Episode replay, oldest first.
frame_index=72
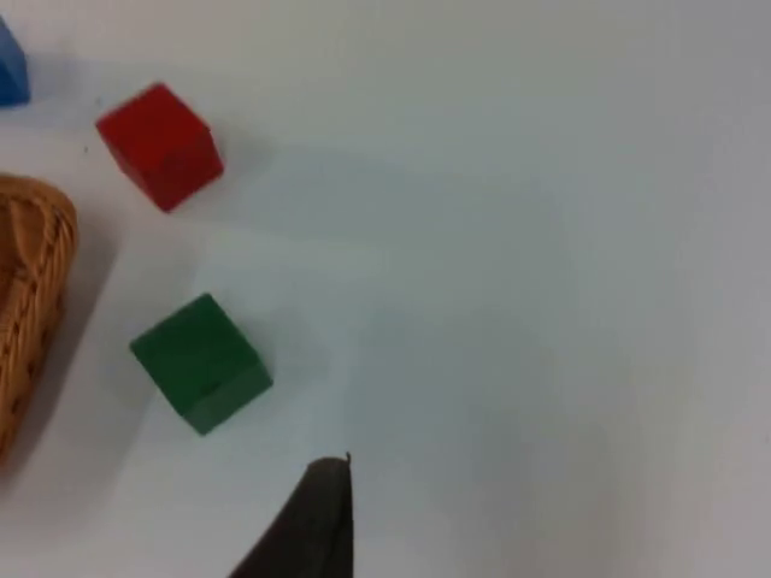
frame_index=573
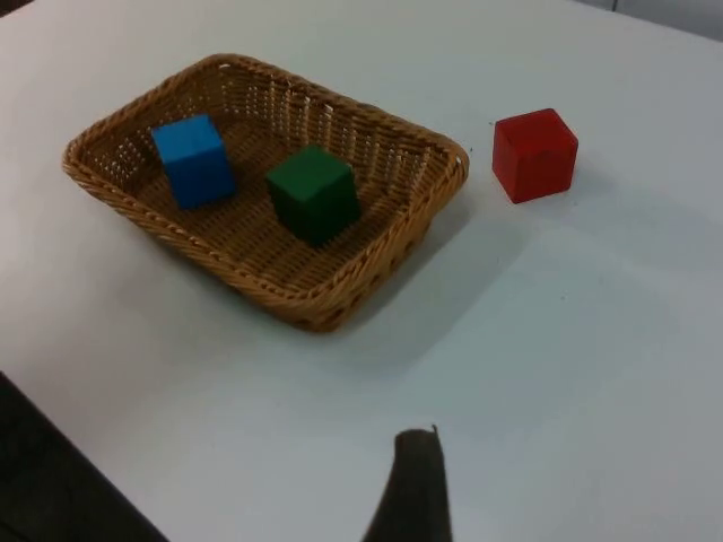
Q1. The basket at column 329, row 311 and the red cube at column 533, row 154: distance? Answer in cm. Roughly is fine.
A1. Somewhere around 20cm.

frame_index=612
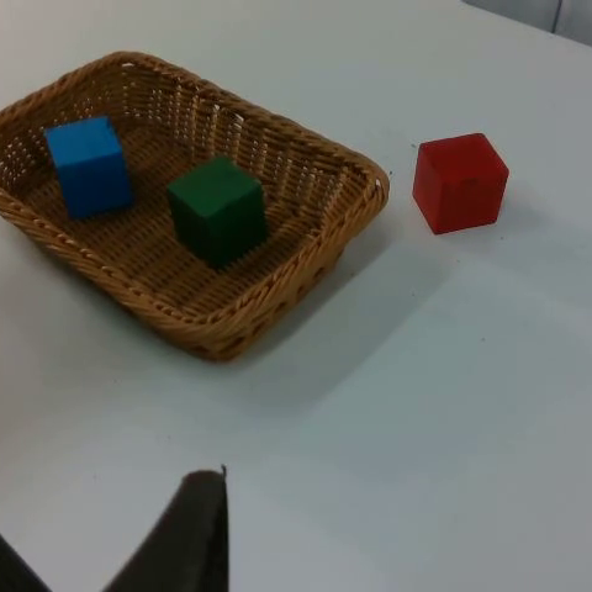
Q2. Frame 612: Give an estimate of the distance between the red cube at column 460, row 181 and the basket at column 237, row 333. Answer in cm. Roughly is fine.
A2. I get 20cm.

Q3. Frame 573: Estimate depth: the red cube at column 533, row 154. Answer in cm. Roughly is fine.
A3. 52cm or so.

